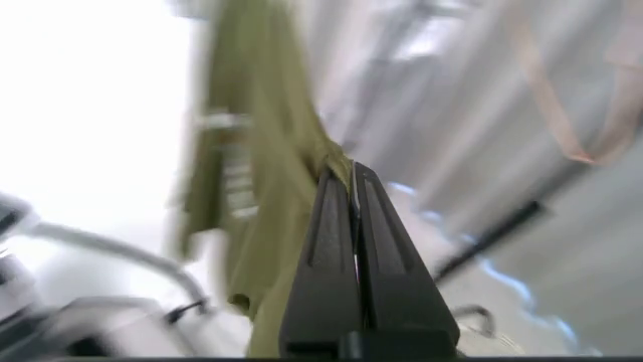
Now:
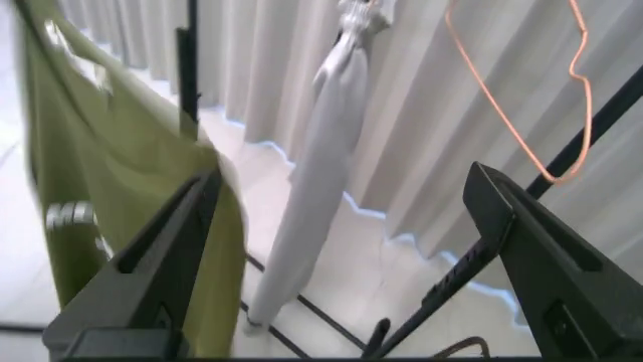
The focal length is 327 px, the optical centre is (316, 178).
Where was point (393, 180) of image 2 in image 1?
[427, 156]
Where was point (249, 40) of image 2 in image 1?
out of view
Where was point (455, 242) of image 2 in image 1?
[479, 226]
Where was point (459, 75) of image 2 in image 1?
[514, 57]
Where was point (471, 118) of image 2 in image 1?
[519, 102]
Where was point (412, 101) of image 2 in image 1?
[460, 78]
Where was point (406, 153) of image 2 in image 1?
[445, 130]
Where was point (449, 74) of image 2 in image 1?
[504, 55]
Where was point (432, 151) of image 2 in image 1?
[472, 132]
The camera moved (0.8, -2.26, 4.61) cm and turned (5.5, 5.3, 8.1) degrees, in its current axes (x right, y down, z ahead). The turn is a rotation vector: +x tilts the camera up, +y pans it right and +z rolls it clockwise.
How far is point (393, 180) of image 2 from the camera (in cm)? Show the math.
Same point in image 1: (427, 156)
Lens distortion: small
With the camera's turn undone = (427, 156) rotated by (-5.5, -5.3, -8.1) degrees = (392, 175)
Disparity in y = 175 - 180 = -5 px, too small to triangulate
Estimated depth ≈ 128.9 cm
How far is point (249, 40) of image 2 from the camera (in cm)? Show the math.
Same point in image 1: out of view, so can't triangulate
Estimated depth ≈ 135.4 cm
